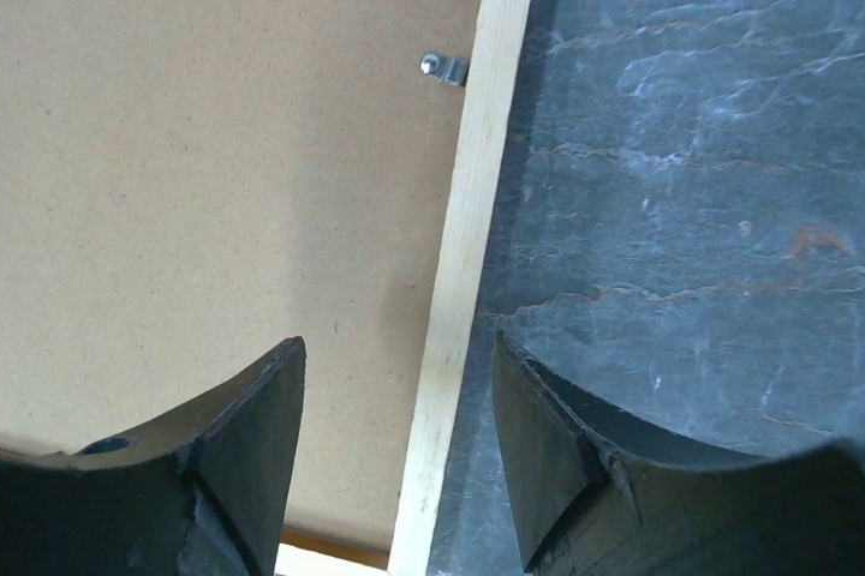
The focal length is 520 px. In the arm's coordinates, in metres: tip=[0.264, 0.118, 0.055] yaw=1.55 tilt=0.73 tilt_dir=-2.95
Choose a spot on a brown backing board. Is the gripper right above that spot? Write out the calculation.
Brown backing board: at (173, 168)
Going straight down, the gripper lands at: (421, 313)
Gap right in the image ≈ -0.095 m
Gap up in the image ≈ 0.054 m
Image right, in the arm's axes = (cos(yaw), sin(yaw)) = (cos(1.55), sin(1.55)) = (0.021, 1.000)
Image up, in the arm's axes = (-sin(yaw), cos(yaw)) = (-1.000, 0.021)
Move = gap right × image right + gap up × image up = -0.095 × (0.021, 1.000) + 0.054 × (-1.000, 0.021) = (-0.056, -0.094) m
New position = tip + move = (0.264, 0.118) + (-0.056, -0.094) = (0.208, 0.024) m
Distance to move = √((-0.056)² + (-0.094)²) = 0.109 m
Lined up (within 0.02 m)? 0.109 ≥ 0.02, so no
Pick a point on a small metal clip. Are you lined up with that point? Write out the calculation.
Small metal clip: at (445, 69)
Going straight down, the gripper lands at: (421, 313)
Gap right in the image ≈ 0.008 m
Gap up in the image ≈ 0.086 m
Image right, in the arm's axes = (cos(yaw), sin(yaw)) = (cos(1.55), sin(1.55)) = (0.021, 1.000)
Image up, in the arm's axes = (-sin(yaw), cos(yaw)) = (-1.000, 0.021)
Move = gap right × image right + gap up × image up = 0.008 × (0.021, 1.000) + 0.086 × (-1.000, 0.021) = (-0.086, 0.010) m
New position = tip + move = (0.264, 0.118) + (-0.086, 0.010) = (0.178, 0.128) m
Distance to move = √((-0.086)² + 0.010²) = 0.087 m
Lined up (within 0.02 m)? 0.087 ≥ 0.02, so no
